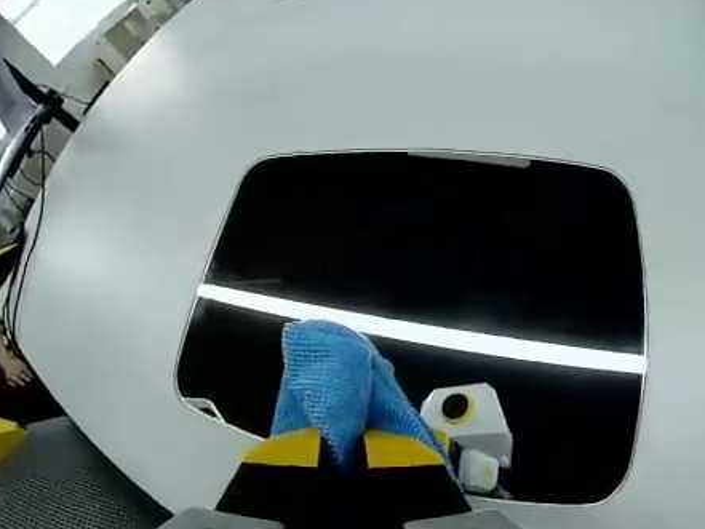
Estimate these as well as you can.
Tell me how far into the scene the point at <312, 349> sits, measured from the camera. About 111 millimeters from the camera.
Depth reading at the point at <115, 461>? That's 159 millimeters.
What's the depth to the point at <51, 349>? Maybe 230 millimeters.
Figure out the depth difference between the point at <125, 147> and the closer point at <499, 429> Estimated 219 millimeters.
Which one is more in the foreground, the point at <186, 237> or the point at <278, 42>? Going with the point at <186, 237>.
